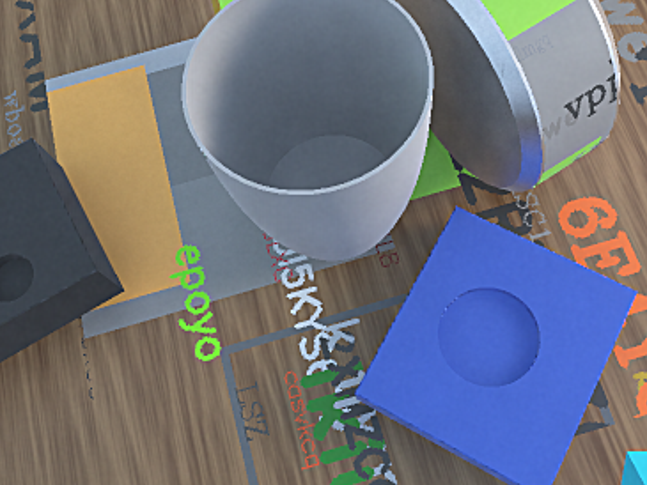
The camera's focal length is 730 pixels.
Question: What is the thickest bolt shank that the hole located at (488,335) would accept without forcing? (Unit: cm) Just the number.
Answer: 3.2

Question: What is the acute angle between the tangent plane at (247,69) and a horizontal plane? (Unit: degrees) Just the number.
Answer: 87

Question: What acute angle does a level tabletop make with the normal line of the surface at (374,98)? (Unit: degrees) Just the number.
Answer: 8

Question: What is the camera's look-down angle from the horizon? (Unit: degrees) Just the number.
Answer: 70

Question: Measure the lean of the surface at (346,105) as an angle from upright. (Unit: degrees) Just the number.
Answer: 10

